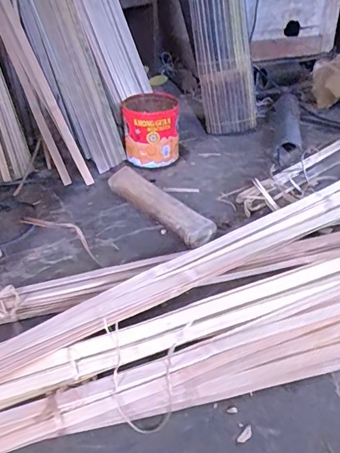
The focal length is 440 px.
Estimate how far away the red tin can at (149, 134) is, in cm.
124.4
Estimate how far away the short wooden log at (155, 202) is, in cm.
101.1
